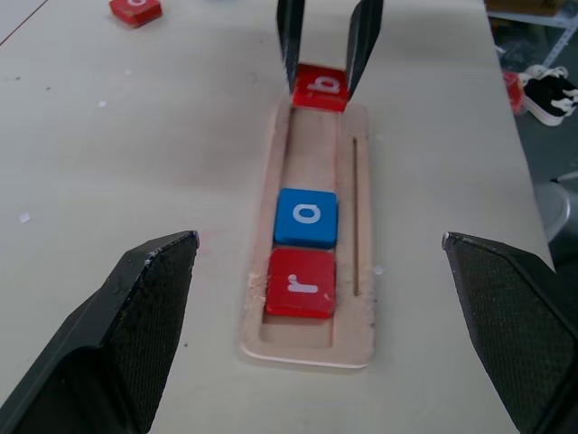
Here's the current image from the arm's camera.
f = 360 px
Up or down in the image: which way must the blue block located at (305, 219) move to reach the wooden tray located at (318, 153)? Up.
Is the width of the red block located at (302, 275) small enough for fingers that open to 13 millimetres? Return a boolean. False
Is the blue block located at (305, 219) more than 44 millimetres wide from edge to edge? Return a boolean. False
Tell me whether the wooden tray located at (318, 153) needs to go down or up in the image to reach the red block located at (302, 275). Down.
